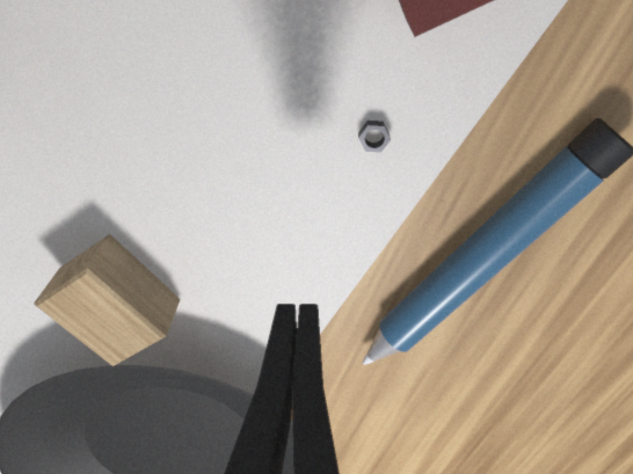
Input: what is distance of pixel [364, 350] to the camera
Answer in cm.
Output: 24.7 centimetres
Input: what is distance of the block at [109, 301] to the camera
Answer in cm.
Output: 20.0 centimetres
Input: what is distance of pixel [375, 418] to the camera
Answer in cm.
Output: 27.3 centimetres
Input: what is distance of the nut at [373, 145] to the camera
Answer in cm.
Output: 18.5 centimetres
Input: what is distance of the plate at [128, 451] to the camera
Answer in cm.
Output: 28.5 centimetres
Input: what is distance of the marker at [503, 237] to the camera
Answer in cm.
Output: 19.1 centimetres
